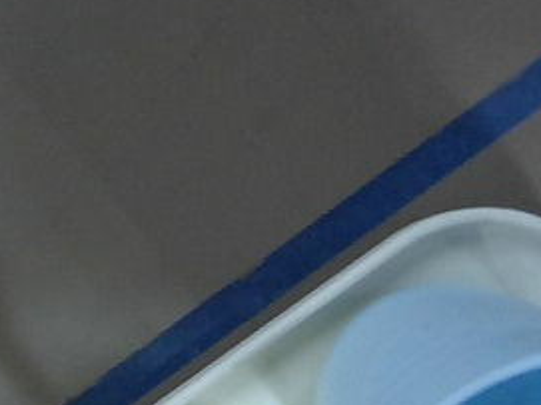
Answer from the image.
Question: Tell me the distance between the spot at pixel (436,204) and the spot at pixel (250,180). Report lengths in inches. Digits only.
Answer: 2

Question: Tell me the distance from the viewpoint to the spot at pixel (178,284). Report lengths in inches. Digits only.
Answer: 8

Question: In the actual world, the spot at pixel (522,76) is how far from the spot at pixel (308,202) (inches)? Digits only.
Answer: 2

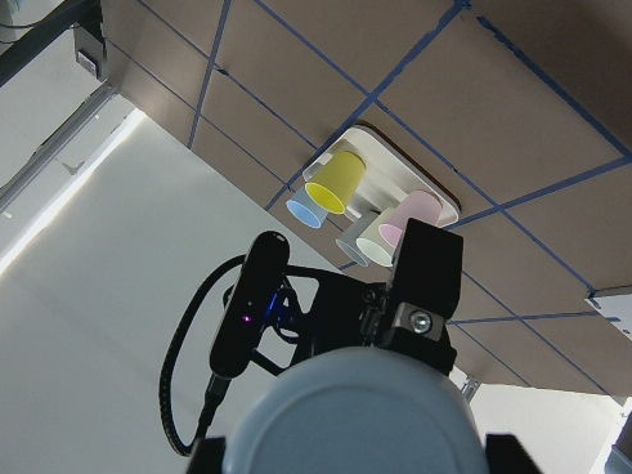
Question: Tell me the distance between the spot at pixel (258,40) and the spot at pixel (267,456). Report lengths in inches. Digits only.
Answer: 33

Question: Tell me the distance from the viewpoint to the spot at pixel (77,290). Report lengths in inches. Digits only.
Answer: 93

Question: In the actual world, the spot at pixel (626,454) is how far from the spot at pixel (411,374) (inches)? Digits only.
Answer: 29

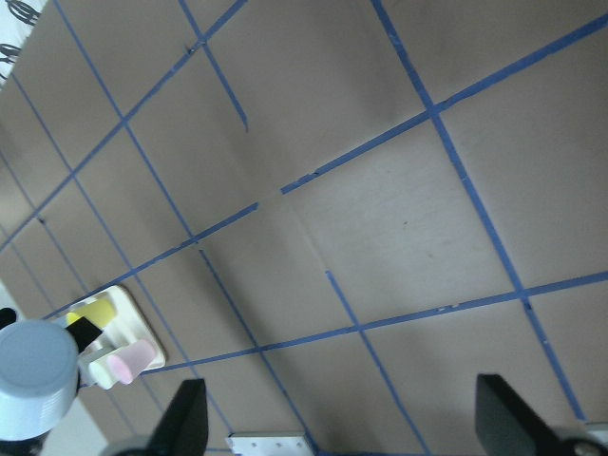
Question: Tell me the distance between the spot at pixel (238,223) and the spot at pixel (132,170). Report lengths in inches. Digits only.
Answer: 10

Question: Tell me the distance from the viewpoint to the spot at pixel (458,83). Report lengths in inches. Digits only.
Answer: 19

Question: In the actual world, the spot at pixel (458,83) is how far from the spot at pixel (349,68) (inches)? Digits only.
Answer: 5

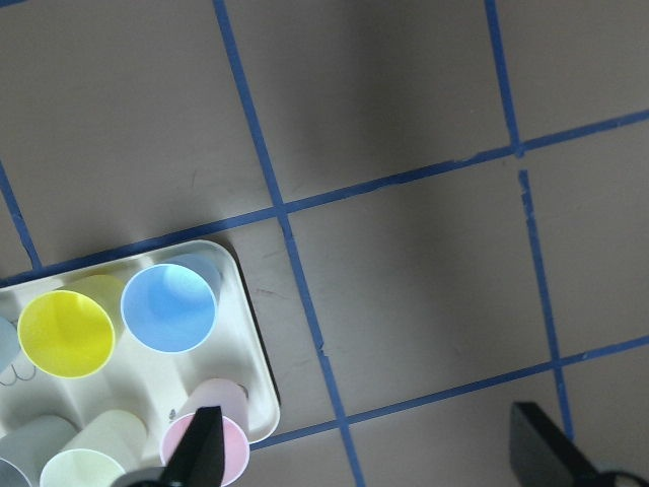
Question: Tell me the distance between the spot at pixel (635,116) and the spot at pixel (439,321). Report lengths in inches. Digits only.
Answer: 11

Question: Tell me the distance from the viewpoint to the spot at pixel (473,223). Report lengths in inches. Digits only.
Answer: 19

Question: In the actual world, the spot at pixel (473,223) is how far from the spot at pixel (266,17) (inches)? Digits only.
Answer: 11

